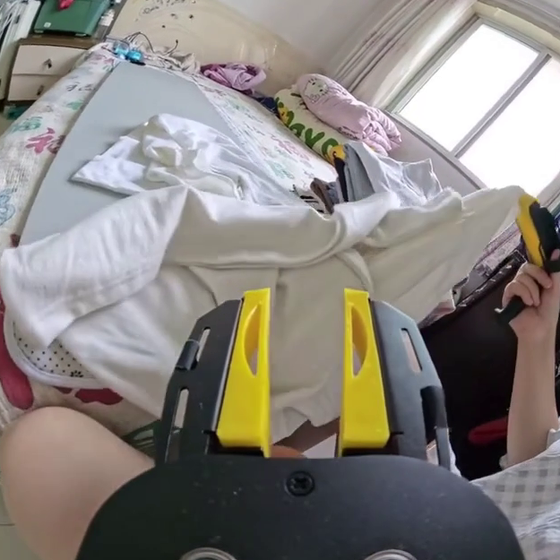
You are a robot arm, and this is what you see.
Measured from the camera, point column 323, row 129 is 1.5 meters away.
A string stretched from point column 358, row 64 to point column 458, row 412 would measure 2.8 meters.
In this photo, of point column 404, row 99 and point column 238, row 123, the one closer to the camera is point column 238, row 123.
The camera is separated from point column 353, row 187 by 0.6 meters.
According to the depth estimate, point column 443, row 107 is 1.6 meters from the camera.
